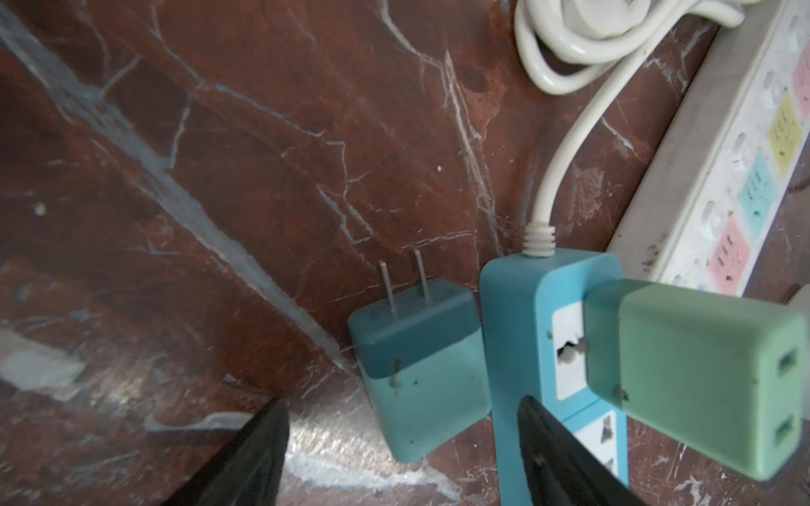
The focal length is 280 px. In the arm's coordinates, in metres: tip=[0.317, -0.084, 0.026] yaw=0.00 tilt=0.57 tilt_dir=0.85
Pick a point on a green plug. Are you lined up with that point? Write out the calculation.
Green plug: pixel (696, 359)
Going straight down, the gripper lands at: (401, 416)
Offset right in the image: about 0.069 m
Offset up in the image: about 0.024 m
Image right, in the arm's axes = (cos(yaw), sin(yaw)) = (cos(0.00), sin(0.00)) = (1.000, 0.000)
Image up, in the arm's axes = (-sin(yaw), cos(yaw)) = (0.000, 1.000)
Move = offset right * image right + offset up * image up = 0.069 * (1.000, 0.000) + 0.024 * (0.000, 1.000) = (0.069, 0.024) m
New position = tip + move = (0.317, -0.084) + (0.069, 0.024) = (0.386, -0.060) m
Length of the move = sqrt(0.069^2 + 0.024^2) = 0.073 m
Lined up (within 0.02 m)? 0.073 >= 0.02, so no
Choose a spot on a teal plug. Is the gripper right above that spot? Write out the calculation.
Teal plug: pixel (417, 340)
Going straight down, the gripper lands at: (401, 416)
Offset right in the image: about 0.002 m
Offset up in the image: about 0.026 m
Image right, in the arm's axes = (cos(yaw), sin(yaw)) = (cos(0.00), sin(0.00)) = (1.000, 0.000)
Image up, in the arm's axes = (-sin(yaw), cos(yaw)) = (0.000, 1.000)
Move = offset right * image right + offset up * image up = 0.002 * (1.000, 0.000) + 0.026 * (0.000, 1.000) = (0.002, 0.026) m
New position = tip + move = (0.317, -0.084) + (0.002, 0.026) = (0.319, -0.058) m
Length of the move = sqrt(0.002^2 + 0.026^2) = 0.026 m
Lined up (within 0.02 m)? 0.026 >= 0.02, so no
